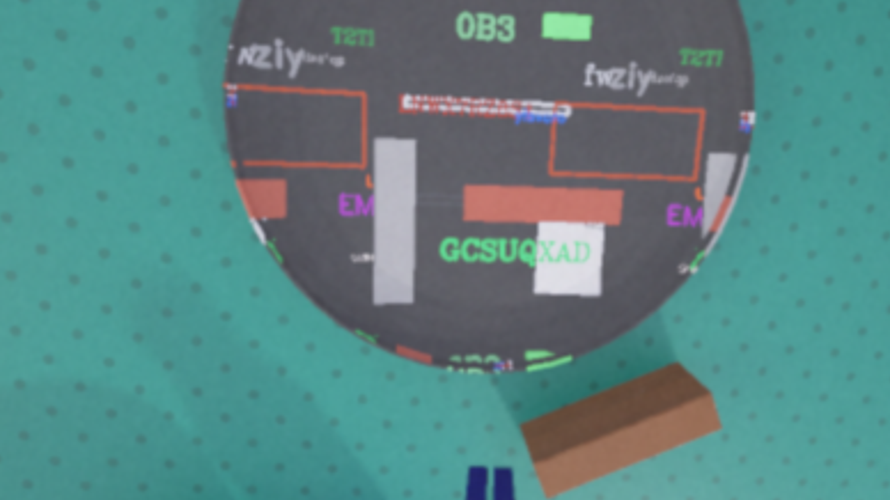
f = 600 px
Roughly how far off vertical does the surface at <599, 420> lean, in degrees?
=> 0
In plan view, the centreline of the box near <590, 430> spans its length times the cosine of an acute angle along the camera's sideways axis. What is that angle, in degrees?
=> 21
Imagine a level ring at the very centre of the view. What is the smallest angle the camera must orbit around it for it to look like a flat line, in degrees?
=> 78
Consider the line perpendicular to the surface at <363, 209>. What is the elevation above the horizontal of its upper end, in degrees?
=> 90
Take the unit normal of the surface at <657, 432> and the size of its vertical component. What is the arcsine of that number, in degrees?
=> 89
